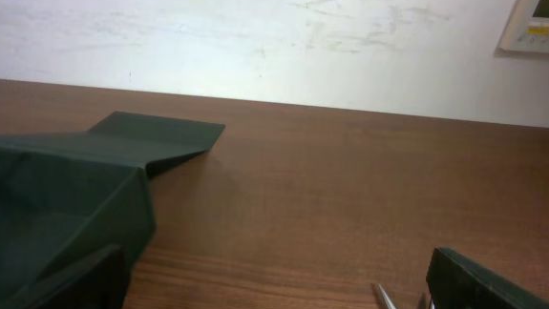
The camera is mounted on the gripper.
Between the point at [411, 296] and the point at [390, 130], the one that comes first in depth is the point at [411, 296].
The distance from the camera to the thermostat panel located at [546, 12] is 0.480 m.
From the viewpoint of this photo, the point at [398, 100] is 0.600 m away.
distance from the thermostat panel located at [546, 12] to the point at [175, 0] is roughly 0.615 m
In this image, the depth of the point at [545, 75] is roughly 0.543 m.
The real-world distance between the point at [545, 75] and the point at [398, 100] is approximately 0.254 m.
Weighing the point at [175, 0] against the point at [461, 283] for camera distance, the nearer is the point at [461, 283].
The depth of the point at [359, 35] is 0.544 m.
